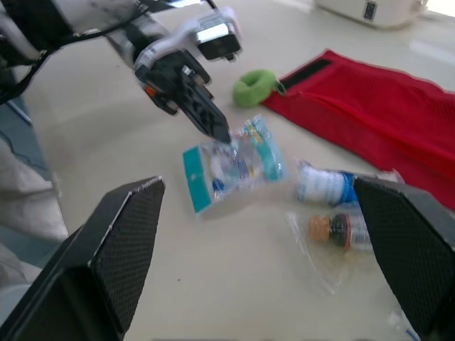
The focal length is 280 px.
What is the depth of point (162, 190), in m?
0.102
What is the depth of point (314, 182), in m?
0.251
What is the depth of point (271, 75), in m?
0.375
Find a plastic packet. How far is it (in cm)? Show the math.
Pixel: (220, 170)
Opposite edges: (187, 181), (277, 144)
Apparent size = √((277 − 187)² + (181 − 144)²) = 97 px
True size ≈ 9.7 cm
Distance from the camera = focal length × true size / apparent size = 280 × 9.7 / 97 = 28.0 cm
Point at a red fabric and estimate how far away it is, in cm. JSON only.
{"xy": [391, 116], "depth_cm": 34.0}
